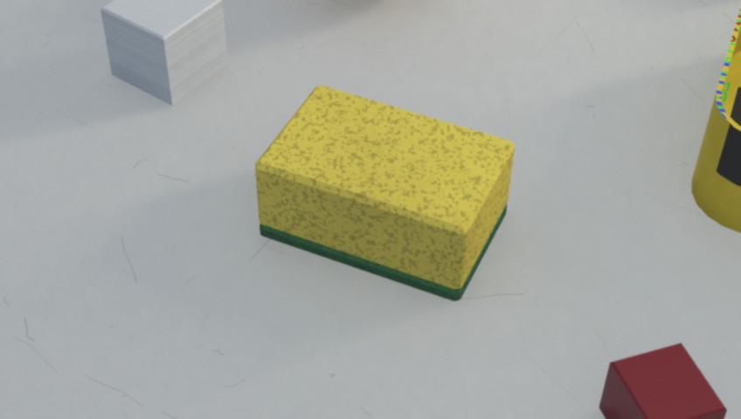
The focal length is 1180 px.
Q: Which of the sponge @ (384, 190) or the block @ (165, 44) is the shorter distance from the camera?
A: The sponge is closer to the camera.
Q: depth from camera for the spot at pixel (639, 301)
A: About 18.2 inches from the camera.
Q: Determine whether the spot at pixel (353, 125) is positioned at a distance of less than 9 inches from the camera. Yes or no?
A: No.
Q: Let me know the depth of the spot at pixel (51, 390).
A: Looks like 16.9 inches.
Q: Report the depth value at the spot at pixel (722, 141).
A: I'd say 18.7 inches.
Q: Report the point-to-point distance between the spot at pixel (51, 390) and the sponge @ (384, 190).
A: It's about 5.6 inches.
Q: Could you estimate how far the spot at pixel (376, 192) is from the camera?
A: Around 17.6 inches.
